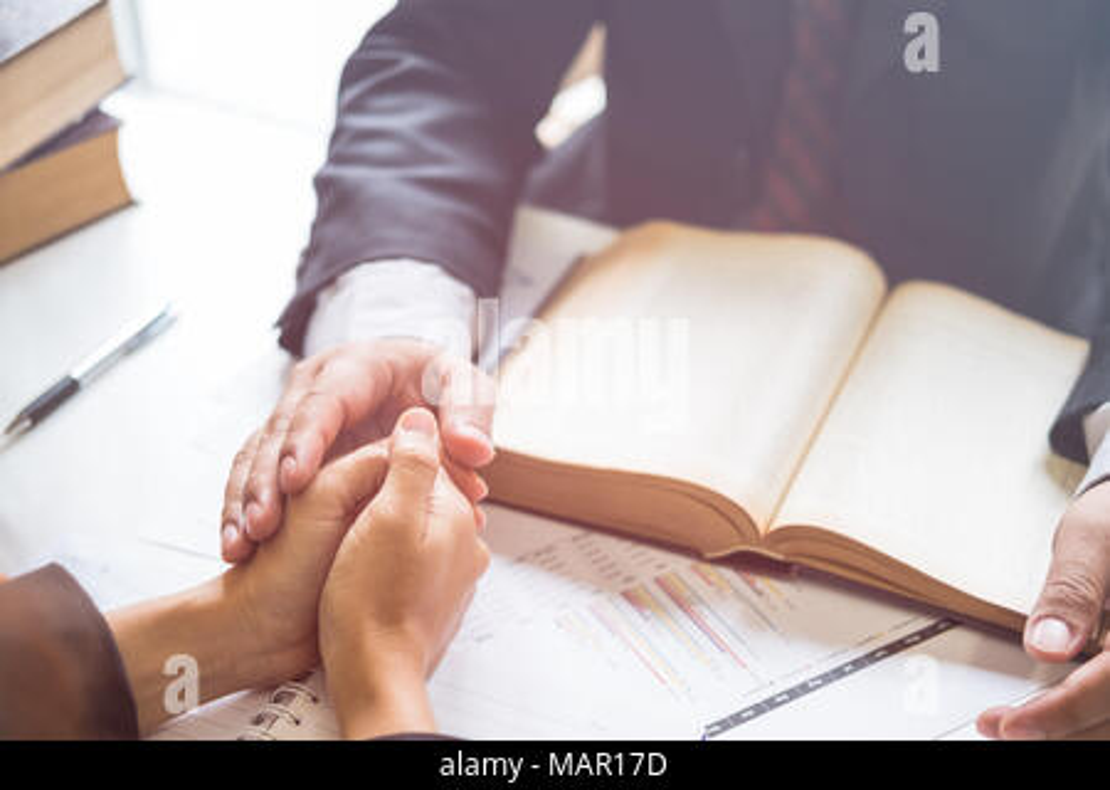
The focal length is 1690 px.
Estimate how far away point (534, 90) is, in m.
1.158
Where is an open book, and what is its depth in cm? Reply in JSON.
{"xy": [795, 418], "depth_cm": 91.8}
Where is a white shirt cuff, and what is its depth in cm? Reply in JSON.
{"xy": [393, 307], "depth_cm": 95.7}
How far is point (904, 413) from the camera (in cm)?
94.4
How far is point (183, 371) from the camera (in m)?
0.945
